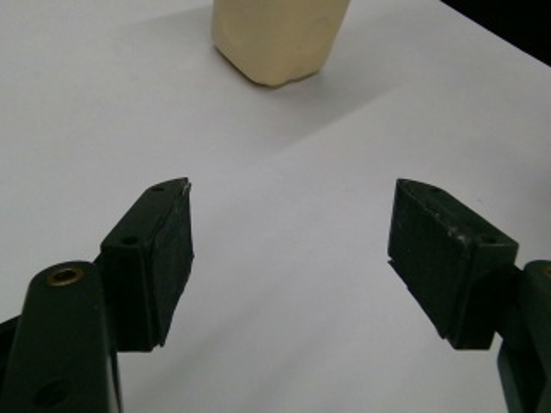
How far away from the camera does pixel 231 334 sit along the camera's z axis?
0.18 meters

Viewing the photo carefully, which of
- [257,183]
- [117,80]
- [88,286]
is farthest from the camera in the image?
[117,80]

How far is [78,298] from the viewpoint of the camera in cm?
6.3

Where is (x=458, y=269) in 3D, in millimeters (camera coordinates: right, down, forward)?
(39, 13, 80)

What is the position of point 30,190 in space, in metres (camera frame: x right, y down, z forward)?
(-0.137, -0.009, 0.205)

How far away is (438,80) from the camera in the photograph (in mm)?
370

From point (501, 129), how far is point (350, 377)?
0.28 meters

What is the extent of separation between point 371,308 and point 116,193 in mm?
160

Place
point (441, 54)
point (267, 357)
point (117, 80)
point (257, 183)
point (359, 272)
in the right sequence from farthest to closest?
point (441, 54), point (117, 80), point (257, 183), point (359, 272), point (267, 357)

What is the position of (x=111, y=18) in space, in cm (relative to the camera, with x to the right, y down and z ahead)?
(-14.0, -16.0, 31.3)

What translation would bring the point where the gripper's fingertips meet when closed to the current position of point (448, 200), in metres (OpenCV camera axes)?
(0.036, -0.004, -0.018)

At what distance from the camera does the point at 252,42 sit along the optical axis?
0.27 m

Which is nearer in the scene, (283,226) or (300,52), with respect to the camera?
(283,226)

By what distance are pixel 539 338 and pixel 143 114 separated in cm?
25.1

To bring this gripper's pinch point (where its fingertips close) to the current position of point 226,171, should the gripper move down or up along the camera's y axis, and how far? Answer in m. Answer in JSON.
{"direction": "up", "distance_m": 0.025}

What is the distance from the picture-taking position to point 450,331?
8.4cm

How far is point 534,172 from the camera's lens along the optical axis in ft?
1.04

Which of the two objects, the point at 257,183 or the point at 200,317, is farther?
the point at 257,183

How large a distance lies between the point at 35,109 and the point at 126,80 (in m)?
0.07

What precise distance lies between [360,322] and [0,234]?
7.63 inches

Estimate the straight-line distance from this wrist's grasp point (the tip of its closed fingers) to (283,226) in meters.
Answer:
0.12

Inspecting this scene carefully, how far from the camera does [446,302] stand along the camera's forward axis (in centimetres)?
8.4

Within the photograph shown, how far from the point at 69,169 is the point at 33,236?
0.05m

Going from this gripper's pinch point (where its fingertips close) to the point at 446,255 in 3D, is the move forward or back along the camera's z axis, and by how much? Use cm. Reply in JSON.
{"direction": "back", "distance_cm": 2.8}

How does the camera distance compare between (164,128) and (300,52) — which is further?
(300,52)

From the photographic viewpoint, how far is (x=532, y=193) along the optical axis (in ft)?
0.99

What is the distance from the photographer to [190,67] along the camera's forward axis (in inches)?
11.70
